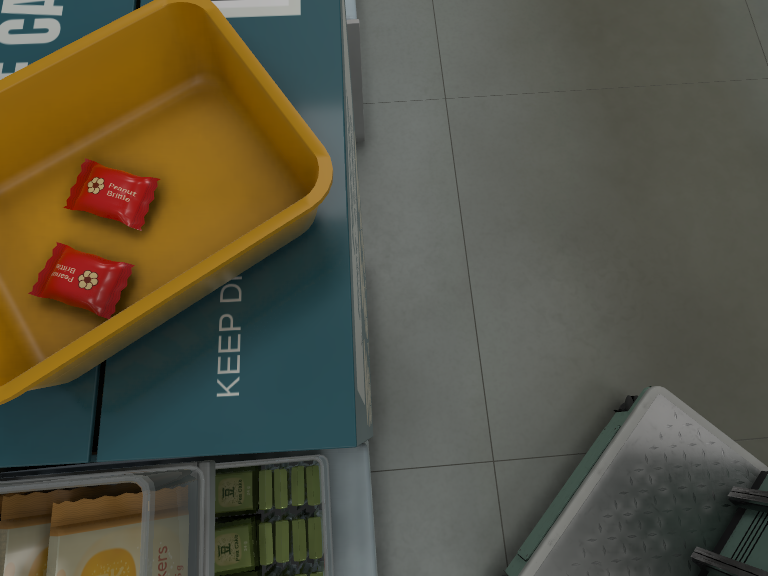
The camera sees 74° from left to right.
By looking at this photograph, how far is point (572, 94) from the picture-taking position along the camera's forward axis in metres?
1.450

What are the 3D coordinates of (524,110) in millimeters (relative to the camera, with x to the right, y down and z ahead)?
(397, -502, 1433)

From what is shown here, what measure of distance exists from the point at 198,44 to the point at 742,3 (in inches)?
73.58

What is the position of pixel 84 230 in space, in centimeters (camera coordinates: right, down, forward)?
(-17.9, -3.4, 30.4)

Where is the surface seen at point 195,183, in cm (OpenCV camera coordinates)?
(-11.6, -6.5, 31.3)

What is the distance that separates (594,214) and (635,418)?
21.82 inches

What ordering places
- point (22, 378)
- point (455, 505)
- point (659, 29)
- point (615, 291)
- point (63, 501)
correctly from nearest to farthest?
point (22, 378)
point (63, 501)
point (455, 505)
point (615, 291)
point (659, 29)

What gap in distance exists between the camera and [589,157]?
1394mm

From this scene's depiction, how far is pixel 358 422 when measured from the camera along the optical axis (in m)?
0.316

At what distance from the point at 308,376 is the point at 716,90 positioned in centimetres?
166.0

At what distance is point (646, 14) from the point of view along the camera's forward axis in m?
1.530

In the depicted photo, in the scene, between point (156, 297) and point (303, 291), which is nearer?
point (156, 297)

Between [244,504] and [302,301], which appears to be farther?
[244,504]

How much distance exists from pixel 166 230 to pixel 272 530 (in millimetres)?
547

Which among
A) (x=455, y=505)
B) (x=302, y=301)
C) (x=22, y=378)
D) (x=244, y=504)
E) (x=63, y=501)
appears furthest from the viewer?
(x=455, y=505)

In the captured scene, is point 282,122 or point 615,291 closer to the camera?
point 282,122

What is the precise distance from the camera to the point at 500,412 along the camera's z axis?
120.4 cm

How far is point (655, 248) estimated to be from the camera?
1323mm

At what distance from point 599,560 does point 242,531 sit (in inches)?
27.41

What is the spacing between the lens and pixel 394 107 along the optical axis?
4.696 feet

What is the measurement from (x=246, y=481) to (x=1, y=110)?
58.3 cm

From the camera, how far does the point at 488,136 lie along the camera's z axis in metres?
1.409

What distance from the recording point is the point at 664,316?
1273mm
